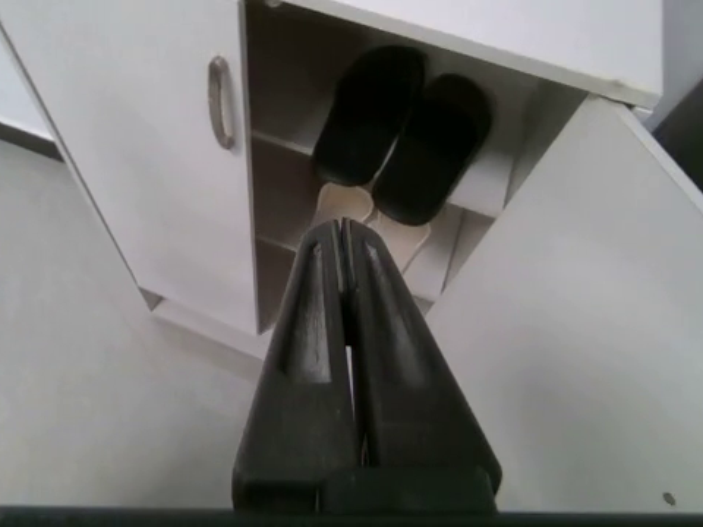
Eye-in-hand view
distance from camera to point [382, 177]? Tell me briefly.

57.3 cm.

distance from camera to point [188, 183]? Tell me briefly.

58.4 cm from the camera.

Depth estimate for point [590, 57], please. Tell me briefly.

It's about 34.8 cm away.

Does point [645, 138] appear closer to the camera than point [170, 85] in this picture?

yes

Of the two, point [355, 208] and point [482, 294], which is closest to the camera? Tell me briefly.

Point [482, 294].

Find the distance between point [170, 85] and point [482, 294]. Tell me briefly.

They're about 40.1 cm apart.

